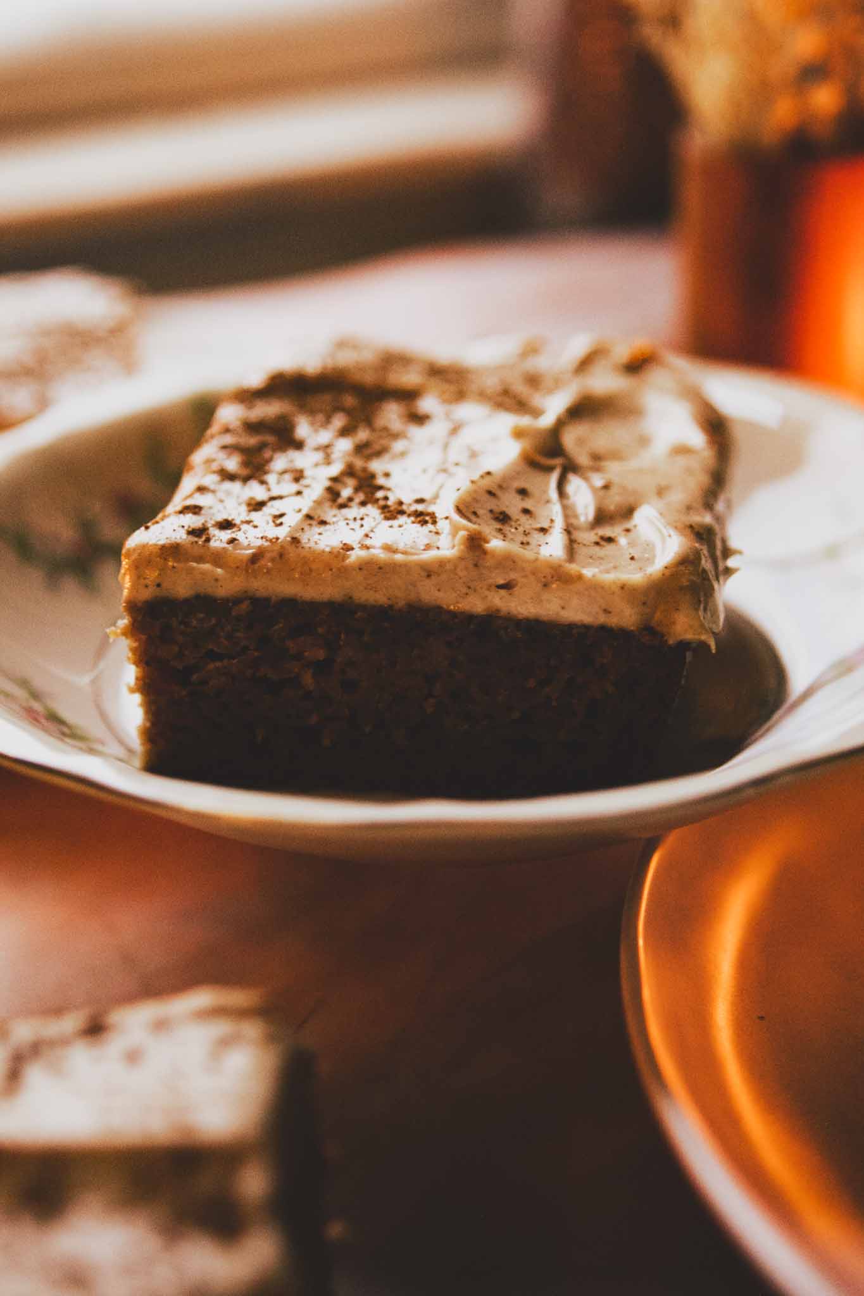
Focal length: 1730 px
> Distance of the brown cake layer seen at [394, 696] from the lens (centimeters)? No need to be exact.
21 centimeters
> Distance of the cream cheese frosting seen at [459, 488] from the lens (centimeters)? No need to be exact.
21 centimeters
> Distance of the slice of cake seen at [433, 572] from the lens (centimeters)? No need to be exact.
20 centimeters
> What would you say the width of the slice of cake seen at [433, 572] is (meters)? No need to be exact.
0.07 meters
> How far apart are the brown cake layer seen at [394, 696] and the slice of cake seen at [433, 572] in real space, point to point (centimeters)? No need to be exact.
2 centimeters
